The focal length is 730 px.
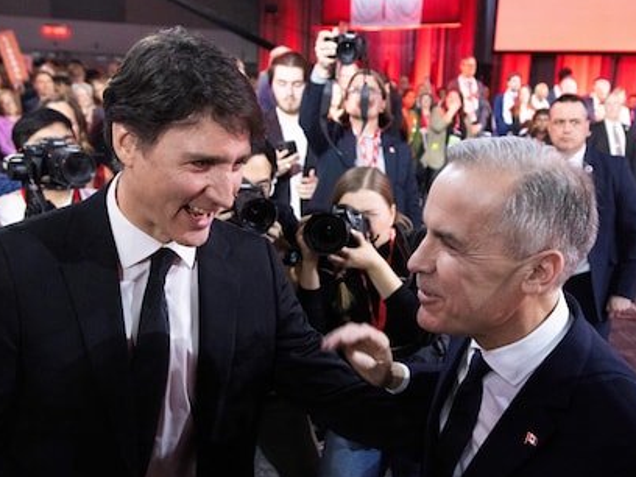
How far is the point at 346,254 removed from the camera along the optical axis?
6.74 ft

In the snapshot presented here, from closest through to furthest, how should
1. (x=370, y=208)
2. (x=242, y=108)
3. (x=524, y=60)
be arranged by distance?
(x=242, y=108) < (x=370, y=208) < (x=524, y=60)

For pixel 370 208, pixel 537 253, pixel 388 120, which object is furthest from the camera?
pixel 388 120

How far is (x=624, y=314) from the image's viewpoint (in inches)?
223

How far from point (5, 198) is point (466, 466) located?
2.21m

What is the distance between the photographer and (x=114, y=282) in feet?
4.27

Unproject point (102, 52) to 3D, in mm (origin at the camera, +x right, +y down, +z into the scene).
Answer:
(-5494, -4759, 19311)

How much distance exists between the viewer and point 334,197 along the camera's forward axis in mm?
2599

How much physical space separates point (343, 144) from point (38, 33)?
16.7 m

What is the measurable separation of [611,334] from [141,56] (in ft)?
15.6

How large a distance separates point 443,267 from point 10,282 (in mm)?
715

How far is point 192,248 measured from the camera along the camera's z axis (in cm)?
139

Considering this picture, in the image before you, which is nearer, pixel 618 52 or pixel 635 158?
pixel 635 158

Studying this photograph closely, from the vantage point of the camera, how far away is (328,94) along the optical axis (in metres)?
4.10

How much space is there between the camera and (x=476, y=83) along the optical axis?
31.9 feet

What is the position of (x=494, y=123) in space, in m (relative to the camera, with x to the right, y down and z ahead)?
(2.55, -1.65, 10.34)

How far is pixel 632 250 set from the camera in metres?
3.63

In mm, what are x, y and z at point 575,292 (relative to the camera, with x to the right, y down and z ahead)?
(1325, 275, 3634)

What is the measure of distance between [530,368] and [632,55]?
11.8m

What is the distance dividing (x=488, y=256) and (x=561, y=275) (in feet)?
0.40

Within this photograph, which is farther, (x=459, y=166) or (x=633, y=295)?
(x=633, y=295)

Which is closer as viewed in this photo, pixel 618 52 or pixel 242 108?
pixel 242 108

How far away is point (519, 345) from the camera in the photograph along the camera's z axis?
3.72 ft
